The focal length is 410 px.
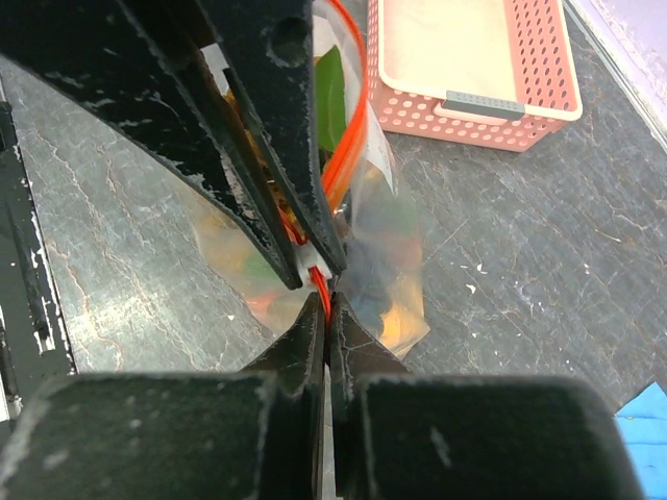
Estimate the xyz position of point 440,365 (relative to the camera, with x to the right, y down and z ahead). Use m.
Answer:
(0.098, 0.104, 0.373)

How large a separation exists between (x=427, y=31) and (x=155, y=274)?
0.43m

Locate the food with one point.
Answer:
[255, 276]

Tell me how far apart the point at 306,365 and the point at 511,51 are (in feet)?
1.86

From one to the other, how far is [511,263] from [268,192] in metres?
0.38

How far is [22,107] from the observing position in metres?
0.38

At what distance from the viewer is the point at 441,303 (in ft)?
1.29

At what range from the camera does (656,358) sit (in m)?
0.42

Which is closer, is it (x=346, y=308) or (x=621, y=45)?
(x=346, y=308)

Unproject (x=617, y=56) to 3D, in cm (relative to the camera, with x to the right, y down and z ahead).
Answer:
(39.4, -27.0, 55.8)

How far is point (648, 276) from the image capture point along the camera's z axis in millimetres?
450

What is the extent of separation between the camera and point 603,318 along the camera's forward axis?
42.2 centimetres

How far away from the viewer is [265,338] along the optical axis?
35.1 centimetres

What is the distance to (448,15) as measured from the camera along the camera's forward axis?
1.712 feet

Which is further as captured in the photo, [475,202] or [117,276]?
[475,202]

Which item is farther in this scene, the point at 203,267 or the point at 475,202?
the point at 475,202

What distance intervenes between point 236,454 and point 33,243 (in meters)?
0.40

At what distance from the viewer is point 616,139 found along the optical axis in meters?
0.51
